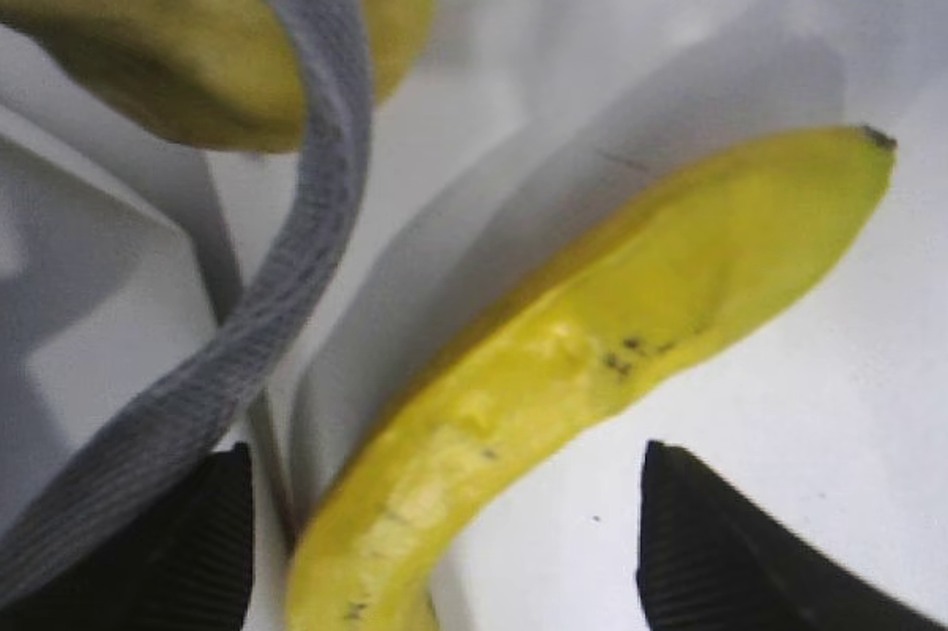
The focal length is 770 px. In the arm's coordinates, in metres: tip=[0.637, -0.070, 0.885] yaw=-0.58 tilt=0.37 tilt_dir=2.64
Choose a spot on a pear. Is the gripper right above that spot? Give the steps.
Pear: at (177, 65)
Going straight down, the gripper lands at: (495, 403)
Offset right in the picture ≈ -0.048 m
Offset up in the picture ≈ 0.061 m
Picture right, in the arm's axes = (cos(yaw), sin(yaw)) = (cos(-0.58), sin(-0.58)) = (0.836, -0.548)
Picture up, in the arm's axes = (-sin(yaw), cos(yaw)) = (0.548, 0.836)
Move = offset right * picture right + offset up * picture up = -0.048 * (0.836, -0.548) + 0.061 * (0.548, 0.836) = (-0.007, 0.077) m
New position = tip + move = (0.637, -0.070) + (-0.007, 0.077) = (0.630, 0.007) m
Length of the move = sqrt((-0.007)^2 + 0.077^2) = 0.077 m
Lined up (within 0.02 m)? 0.077 >= 0.02, so no
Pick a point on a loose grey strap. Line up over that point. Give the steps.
Loose grey strap: at (256, 319)
Going straight down, the gripper lands at: (495, 403)
Offset right in the picture ≈ -0.023 m
Offset up in the picture ≈ 0.032 m
Picture right, in the arm's axes = (cos(yaw), sin(yaw)) = (cos(-0.58), sin(-0.58)) = (0.836, -0.548)
Picture up, in the arm's axes = (-sin(yaw), cos(yaw)) = (0.548, 0.836)
Move = offset right * picture right + offset up * picture up = -0.023 * (0.836, -0.548) + 0.032 * (0.548, 0.836) = (-0.002, 0.039) m
New position = tip + move = (0.637, -0.070) + (-0.002, 0.039) = (0.635, -0.031) m
Length of the move = sqrt((-0.002)^2 + 0.039^2) = 0.039 m
Lined up to begin with (within 0.02 m)? 0.039 >= 0.02, so no
